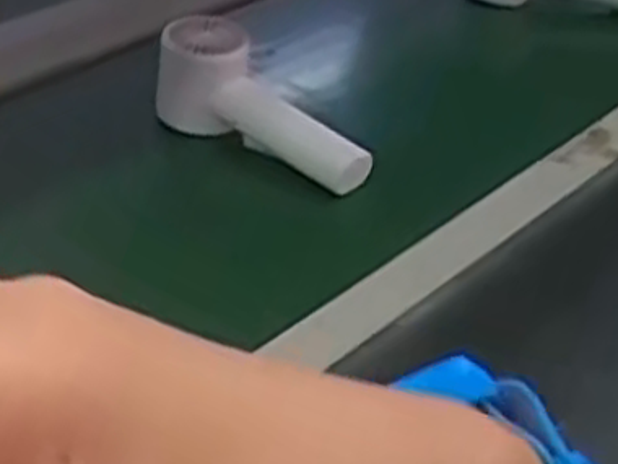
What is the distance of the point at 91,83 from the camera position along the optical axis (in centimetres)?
68.9

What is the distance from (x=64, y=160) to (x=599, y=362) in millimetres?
364

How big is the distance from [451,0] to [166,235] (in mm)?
336

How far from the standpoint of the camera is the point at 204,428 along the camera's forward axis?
156 mm

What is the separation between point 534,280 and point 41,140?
0.34 metres

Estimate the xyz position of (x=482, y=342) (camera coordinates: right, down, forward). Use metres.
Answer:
(0.082, 0.052, 0.529)

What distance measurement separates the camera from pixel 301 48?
1.07 meters

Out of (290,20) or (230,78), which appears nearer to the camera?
(230,78)

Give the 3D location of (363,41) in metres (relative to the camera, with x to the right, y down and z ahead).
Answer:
(0.048, -0.169, 0.994)

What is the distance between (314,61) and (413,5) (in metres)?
0.16

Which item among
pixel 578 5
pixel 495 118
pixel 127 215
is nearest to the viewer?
pixel 127 215

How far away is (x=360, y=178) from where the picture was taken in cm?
63.5

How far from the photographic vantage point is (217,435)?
158 millimetres

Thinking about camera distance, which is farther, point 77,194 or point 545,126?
point 545,126

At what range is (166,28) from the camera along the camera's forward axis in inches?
26.85

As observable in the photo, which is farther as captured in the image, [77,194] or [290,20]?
[290,20]

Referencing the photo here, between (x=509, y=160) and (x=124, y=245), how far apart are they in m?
0.50

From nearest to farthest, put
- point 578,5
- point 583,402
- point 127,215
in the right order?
point 583,402
point 127,215
point 578,5

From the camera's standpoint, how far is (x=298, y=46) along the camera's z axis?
3.498 feet

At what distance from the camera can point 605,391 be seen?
53.8 centimetres

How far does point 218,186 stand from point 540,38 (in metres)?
0.35

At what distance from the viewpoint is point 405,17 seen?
37.45 inches

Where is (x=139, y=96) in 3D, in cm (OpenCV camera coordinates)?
(-10.6, -8.4, 68.3)
